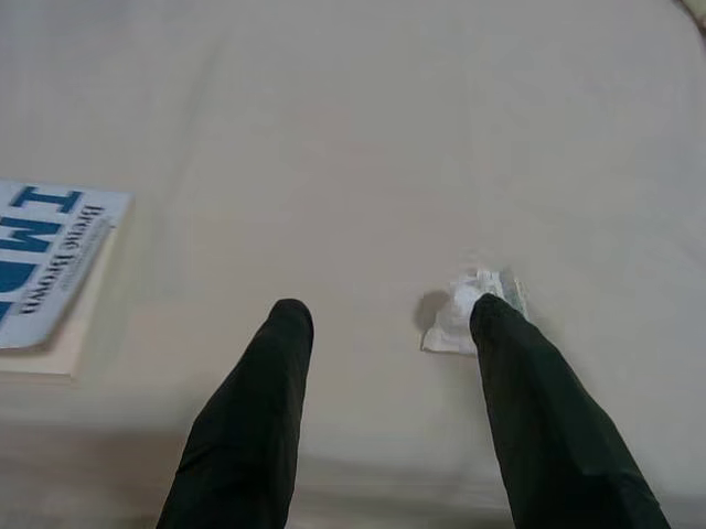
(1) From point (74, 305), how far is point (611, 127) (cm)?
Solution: 53 centimeters.
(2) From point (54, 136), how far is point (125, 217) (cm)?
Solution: 10 centimeters.
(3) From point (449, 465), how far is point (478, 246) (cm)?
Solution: 17 centimeters.
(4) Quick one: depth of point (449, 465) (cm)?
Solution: 28 centimeters.
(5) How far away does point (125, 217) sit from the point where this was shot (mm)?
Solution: 328 millimeters.
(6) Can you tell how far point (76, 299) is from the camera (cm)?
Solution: 28 centimeters.
